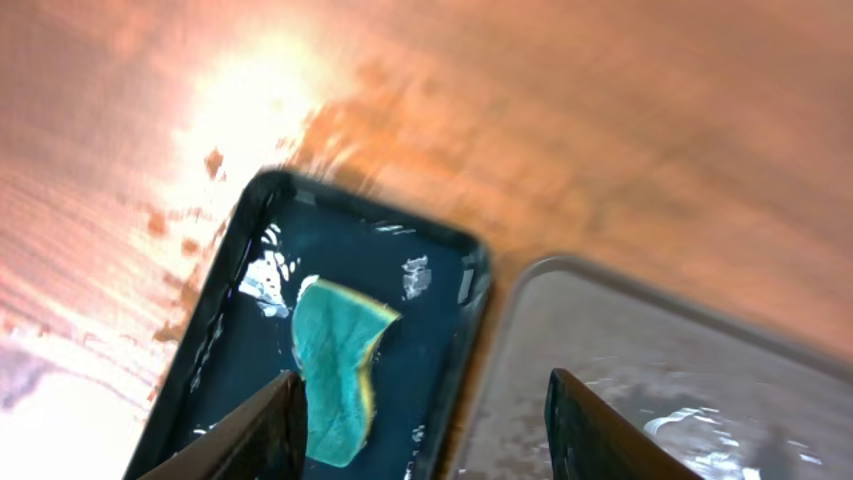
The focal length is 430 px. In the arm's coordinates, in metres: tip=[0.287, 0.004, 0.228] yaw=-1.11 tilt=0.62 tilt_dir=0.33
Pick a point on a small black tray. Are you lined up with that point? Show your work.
Small black tray: at (307, 231)
Spot straight below the gripper: (395, 333)
Gap right in the picture: about -0.071 m
Gap up in the picture: about 0.078 m
Picture right, in the arm's axes = (cos(yaw), sin(yaw)) = (cos(-1.11), sin(-1.11)) = (0.445, -0.896)
Picture up, in the arm's axes = (-sin(yaw), cos(yaw)) = (0.896, 0.445)
Move = gap right * picture right + gap up * picture up = -0.071 * (0.445, -0.896) + 0.078 * (0.896, 0.445) = (0.038, 0.098) m
Target = tip + move = (0.287, 0.004) + (0.038, 0.098) = (0.325, 0.102) m
Length of the move = sqrt(0.038^2 + 0.098^2) = 0.105 m
Lined up (within 0.02 m)? 0.105 >= 0.02, so no
